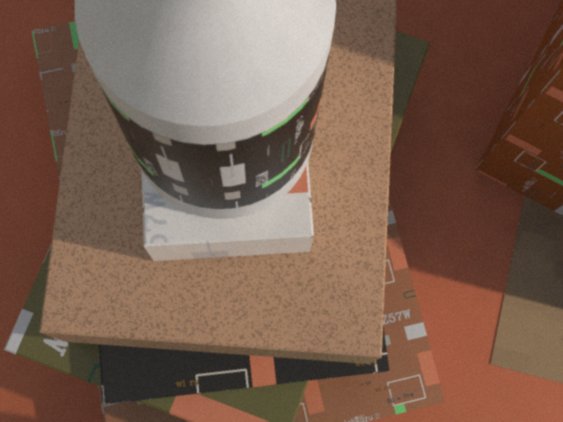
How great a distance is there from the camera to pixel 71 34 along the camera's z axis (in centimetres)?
44.8

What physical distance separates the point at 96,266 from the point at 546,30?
11.56 inches

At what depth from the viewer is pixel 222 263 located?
330mm

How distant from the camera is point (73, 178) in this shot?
33.6 cm

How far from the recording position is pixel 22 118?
0.465 meters

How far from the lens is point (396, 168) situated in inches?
18.23

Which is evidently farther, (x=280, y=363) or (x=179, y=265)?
(x=280, y=363)

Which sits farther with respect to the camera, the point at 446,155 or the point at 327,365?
the point at 446,155

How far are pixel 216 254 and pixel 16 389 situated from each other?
17.0cm

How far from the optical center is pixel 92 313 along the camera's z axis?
32.4cm

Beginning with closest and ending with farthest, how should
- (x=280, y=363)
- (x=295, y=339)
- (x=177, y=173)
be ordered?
(x=177, y=173) → (x=295, y=339) → (x=280, y=363)

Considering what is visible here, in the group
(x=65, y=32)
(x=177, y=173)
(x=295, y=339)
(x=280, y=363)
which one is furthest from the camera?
(x=65, y=32)

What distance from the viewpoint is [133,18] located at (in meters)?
0.192

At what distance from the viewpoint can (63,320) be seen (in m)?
0.323

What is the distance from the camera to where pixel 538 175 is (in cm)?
42.7

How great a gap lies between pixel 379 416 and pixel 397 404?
1.0cm

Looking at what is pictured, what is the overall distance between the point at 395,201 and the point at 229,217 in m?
0.177

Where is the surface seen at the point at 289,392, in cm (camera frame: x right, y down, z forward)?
(0.4, 7.8, 37.0)

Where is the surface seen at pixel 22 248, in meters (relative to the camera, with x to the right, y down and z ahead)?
(-0.135, 0.019, 0.449)

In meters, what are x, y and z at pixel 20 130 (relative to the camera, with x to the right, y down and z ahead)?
(-0.140, -0.043, 0.464)

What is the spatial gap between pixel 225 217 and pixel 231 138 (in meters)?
0.086

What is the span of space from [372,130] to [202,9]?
16.8cm
